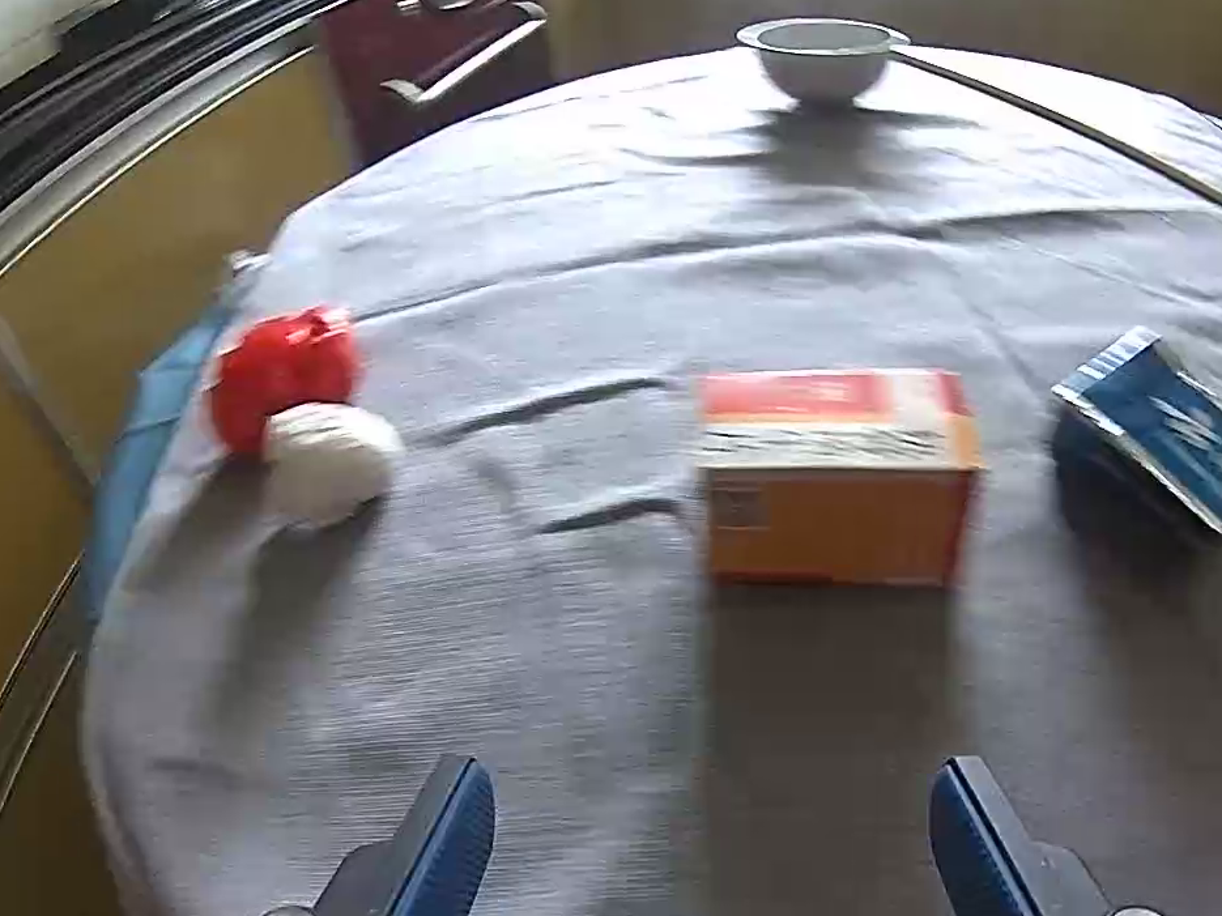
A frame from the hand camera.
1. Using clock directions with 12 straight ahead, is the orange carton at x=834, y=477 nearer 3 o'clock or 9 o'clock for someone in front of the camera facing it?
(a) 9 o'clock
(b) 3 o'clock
(a)
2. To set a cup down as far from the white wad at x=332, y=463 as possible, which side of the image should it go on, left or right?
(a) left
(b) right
(b)
